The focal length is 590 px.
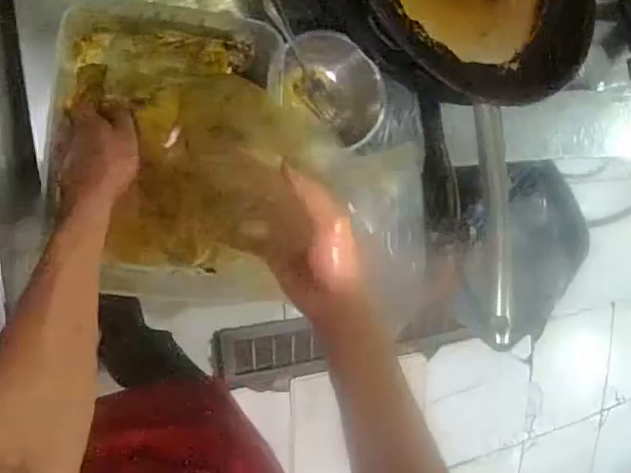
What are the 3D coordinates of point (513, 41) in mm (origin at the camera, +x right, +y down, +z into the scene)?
(229, -213, 598)

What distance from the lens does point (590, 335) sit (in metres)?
1.893

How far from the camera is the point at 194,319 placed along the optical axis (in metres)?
1.314

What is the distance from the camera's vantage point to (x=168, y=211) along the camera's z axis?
565 mm

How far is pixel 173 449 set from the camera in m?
0.543

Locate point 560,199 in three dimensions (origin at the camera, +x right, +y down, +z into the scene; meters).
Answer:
(0.488, -0.082, 1.082)

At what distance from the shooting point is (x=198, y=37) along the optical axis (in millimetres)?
612

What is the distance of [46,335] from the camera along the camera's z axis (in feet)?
1.099

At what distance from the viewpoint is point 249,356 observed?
4.638 ft

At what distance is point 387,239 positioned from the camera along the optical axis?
46.1cm

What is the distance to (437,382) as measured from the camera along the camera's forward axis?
163.3 centimetres
